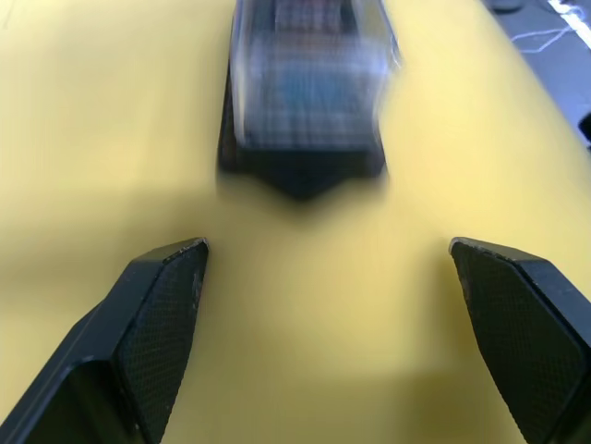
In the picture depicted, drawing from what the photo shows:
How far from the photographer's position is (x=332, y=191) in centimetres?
10.5

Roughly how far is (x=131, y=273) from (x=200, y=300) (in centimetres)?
2.5

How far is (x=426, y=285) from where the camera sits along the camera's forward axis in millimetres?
98

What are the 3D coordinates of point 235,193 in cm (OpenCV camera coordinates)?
(-1.7, -0.7, 10.4)

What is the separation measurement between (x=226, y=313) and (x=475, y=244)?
6.4 cm

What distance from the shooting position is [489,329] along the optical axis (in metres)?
0.08

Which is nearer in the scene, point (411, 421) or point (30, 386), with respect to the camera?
point (30, 386)

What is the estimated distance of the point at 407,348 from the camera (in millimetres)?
89

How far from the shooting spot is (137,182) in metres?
0.11

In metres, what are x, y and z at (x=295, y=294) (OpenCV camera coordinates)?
(0.000, 0.020, 0.094)

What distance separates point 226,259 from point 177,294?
0.02m

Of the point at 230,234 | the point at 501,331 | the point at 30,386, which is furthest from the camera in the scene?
the point at 230,234

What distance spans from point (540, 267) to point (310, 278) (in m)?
0.05

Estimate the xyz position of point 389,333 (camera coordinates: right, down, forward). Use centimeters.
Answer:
(2.4, 2.9, 9.1)

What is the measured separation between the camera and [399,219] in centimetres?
10.5

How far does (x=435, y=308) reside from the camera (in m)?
0.10

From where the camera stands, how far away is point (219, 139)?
11.2cm

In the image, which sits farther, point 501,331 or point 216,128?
point 216,128

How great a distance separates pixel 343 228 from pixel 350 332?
0.03m

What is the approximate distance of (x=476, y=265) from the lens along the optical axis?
0.09 meters

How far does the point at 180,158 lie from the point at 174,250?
0.129ft

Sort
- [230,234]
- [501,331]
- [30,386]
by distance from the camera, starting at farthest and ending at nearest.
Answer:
[230,234] > [501,331] > [30,386]

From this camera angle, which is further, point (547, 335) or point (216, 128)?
point (216, 128)
